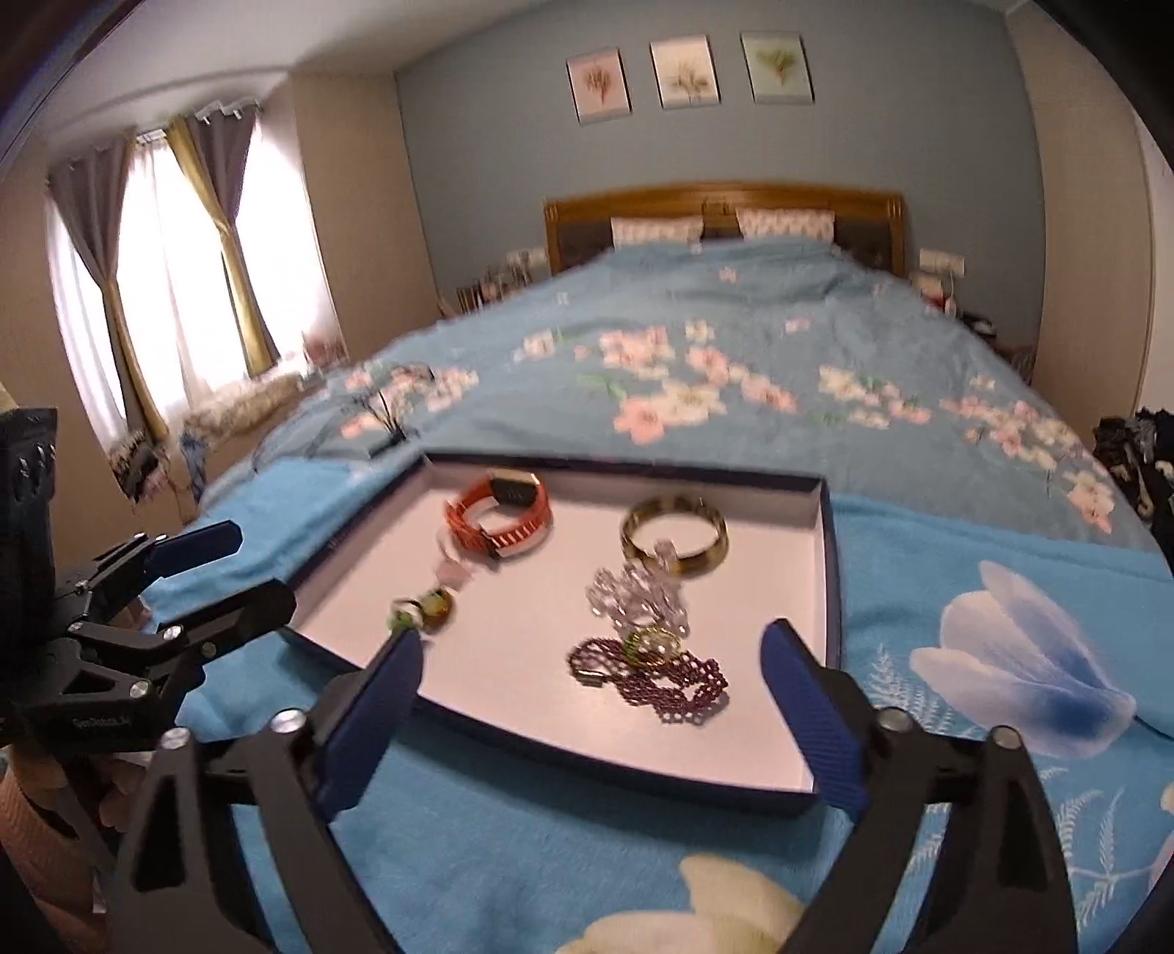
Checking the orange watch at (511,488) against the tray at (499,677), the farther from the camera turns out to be the orange watch.
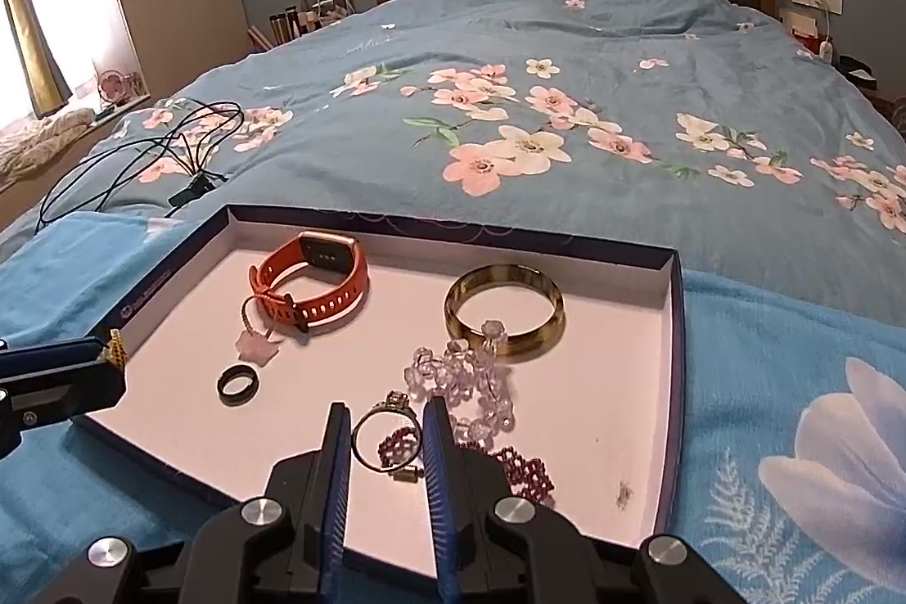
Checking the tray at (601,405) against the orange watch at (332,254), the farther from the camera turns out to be the orange watch.
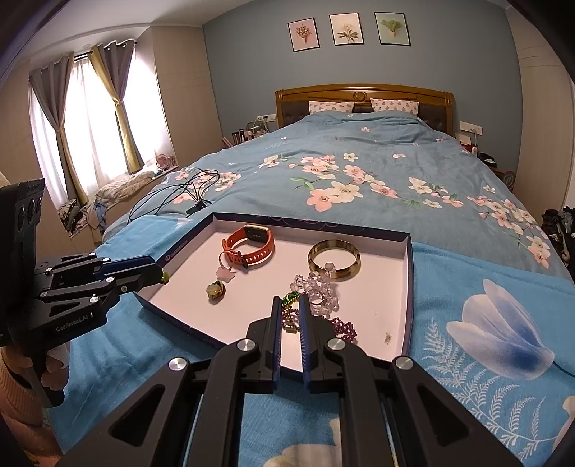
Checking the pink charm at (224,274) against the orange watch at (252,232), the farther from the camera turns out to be the orange watch.
